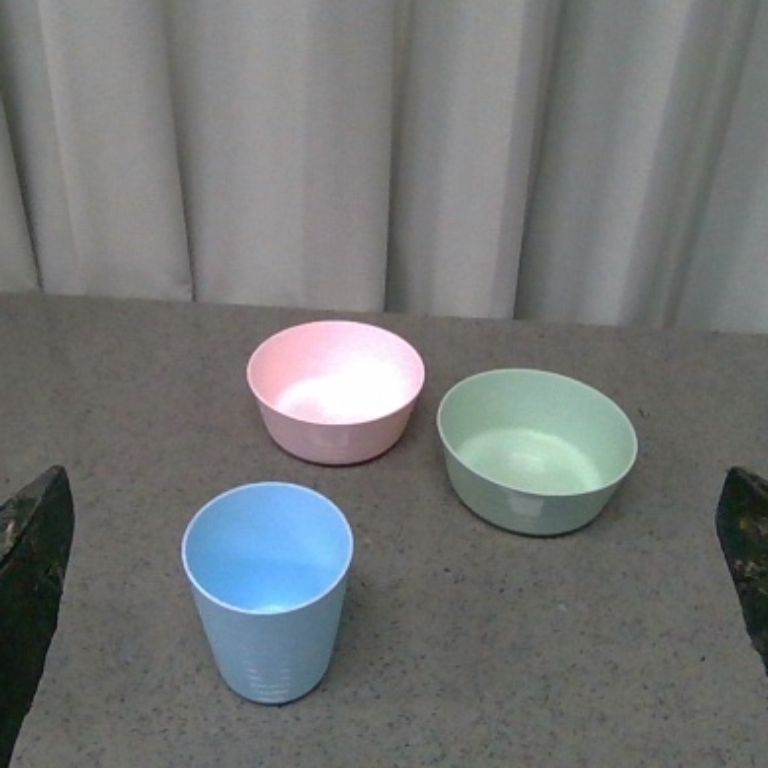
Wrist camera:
How far is the cup at (267, 549) from the end effector fingertips?
The Euclidean distance from the gripper fingertips to the cup at (267, 549) is 0.318 meters.

